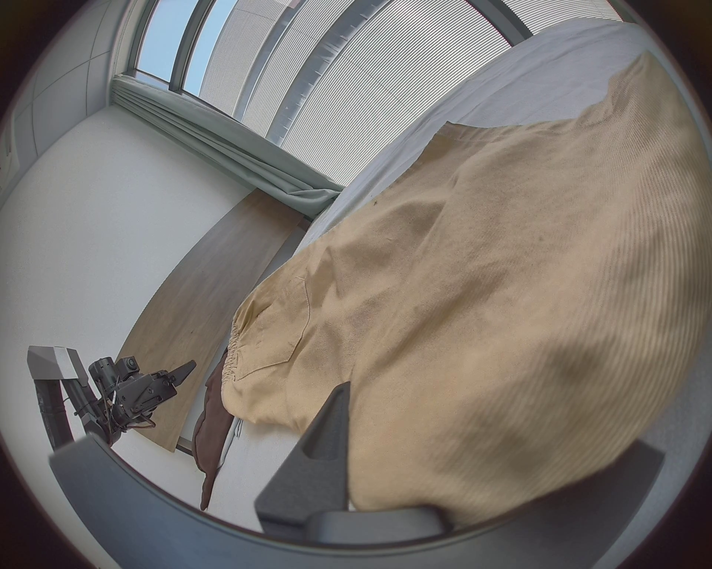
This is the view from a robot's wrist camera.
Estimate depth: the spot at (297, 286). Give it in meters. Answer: 0.264 meters
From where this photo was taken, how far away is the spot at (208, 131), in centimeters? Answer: 81.1 centimeters
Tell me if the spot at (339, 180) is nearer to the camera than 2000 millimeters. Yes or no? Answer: yes
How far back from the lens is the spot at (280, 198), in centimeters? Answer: 107.1 centimeters
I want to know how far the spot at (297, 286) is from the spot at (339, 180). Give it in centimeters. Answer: 104.0 centimeters
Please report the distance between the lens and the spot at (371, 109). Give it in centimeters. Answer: 74.4 centimeters
